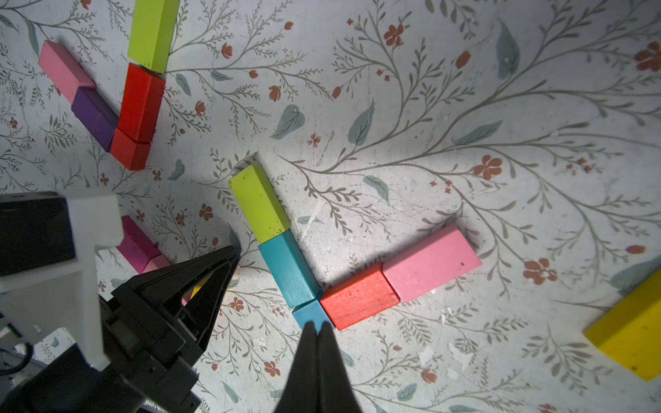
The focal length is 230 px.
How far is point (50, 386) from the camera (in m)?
0.115
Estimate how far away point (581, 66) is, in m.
0.135
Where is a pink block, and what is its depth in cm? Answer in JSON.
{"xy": [431, 262], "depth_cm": 16.6}
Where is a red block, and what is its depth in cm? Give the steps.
Position in the image: (359, 295)
Endpoints: (327, 313), (389, 282)
Size in pixels = √((389 - 327)² + (313 - 282)²) = 69 px
Real size ≈ 5.9 cm
Depth = focal length × real size / size in pixels = 230 × 5.9 / 69 = 19.7 cm
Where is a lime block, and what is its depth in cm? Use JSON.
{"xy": [259, 203], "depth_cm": 19.8}
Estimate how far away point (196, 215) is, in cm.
23.9
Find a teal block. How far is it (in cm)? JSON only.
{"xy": [289, 271], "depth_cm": 20.1}
